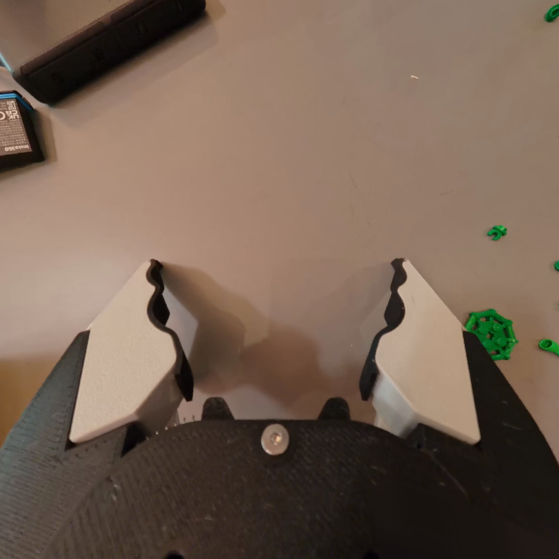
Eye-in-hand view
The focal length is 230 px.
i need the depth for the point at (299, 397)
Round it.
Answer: 13 cm
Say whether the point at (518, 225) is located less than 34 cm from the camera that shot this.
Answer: Yes
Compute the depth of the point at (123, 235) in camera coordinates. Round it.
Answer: 14 cm
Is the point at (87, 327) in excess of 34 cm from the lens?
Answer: No
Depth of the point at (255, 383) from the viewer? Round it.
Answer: 13 cm
